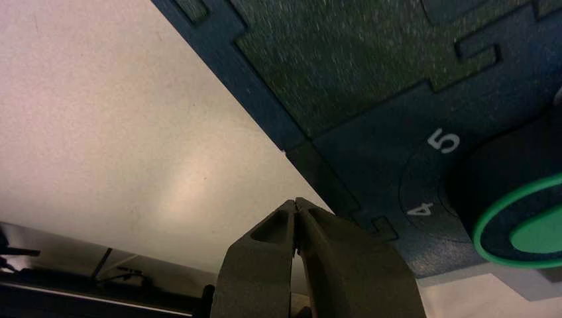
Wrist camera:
**Question:** What's the front-to-back distance from pixel 74,52 to pixel 244,221, relative to the camera? [metres]
**Answer:** About 0.091m

**Question:** What's the front-to-back distance from pixel 359,238 to pixel 172,112, relative to the camera? [metres]
**Answer:** About 0.100m

**Question:** How far off is pixel 167,111 from whoever took this picture? [metres]
**Answer:** About 0.190m

**Question:** depth of pixel 220,152
[metres]
**Answer:** About 0.209m

